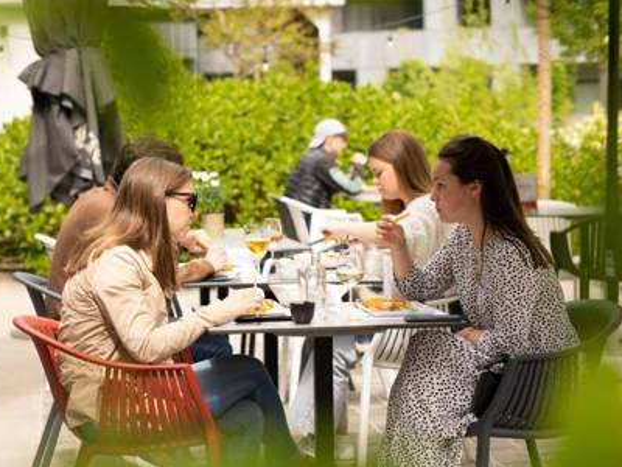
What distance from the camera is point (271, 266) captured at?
6.77 meters

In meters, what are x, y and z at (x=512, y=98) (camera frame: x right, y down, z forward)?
(2.04, -1.37, 15.67)

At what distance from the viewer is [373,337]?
598 cm

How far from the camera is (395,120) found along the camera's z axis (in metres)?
13.9

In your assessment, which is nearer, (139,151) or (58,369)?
(139,151)

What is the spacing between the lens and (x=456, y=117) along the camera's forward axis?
14.3 metres

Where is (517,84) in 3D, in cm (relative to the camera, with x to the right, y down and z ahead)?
(190, -137, 1423)

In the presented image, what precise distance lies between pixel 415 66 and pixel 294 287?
63.7ft

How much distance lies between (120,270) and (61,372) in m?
0.36

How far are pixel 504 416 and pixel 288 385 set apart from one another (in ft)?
8.56

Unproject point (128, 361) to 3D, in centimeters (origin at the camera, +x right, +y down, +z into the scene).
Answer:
(-52, 37, 446)

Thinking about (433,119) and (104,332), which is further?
(433,119)

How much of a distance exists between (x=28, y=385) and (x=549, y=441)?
6.93 m

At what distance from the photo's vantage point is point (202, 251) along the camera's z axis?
23.3 feet

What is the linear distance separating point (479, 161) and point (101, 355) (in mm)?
1293

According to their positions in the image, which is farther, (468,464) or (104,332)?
(468,464)

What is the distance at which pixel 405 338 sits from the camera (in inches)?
232

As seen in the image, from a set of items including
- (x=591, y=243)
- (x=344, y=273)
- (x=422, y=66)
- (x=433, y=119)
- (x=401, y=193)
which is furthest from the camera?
(x=422, y=66)

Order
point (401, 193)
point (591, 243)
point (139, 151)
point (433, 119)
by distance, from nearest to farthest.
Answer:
1. point (591, 243)
2. point (139, 151)
3. point (401, 193)
4. point (433, 119)

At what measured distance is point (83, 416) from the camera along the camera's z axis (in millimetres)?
4385

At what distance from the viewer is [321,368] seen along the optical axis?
5.00m

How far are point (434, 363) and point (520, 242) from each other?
1.48 feet

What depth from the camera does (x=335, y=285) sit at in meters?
5.71
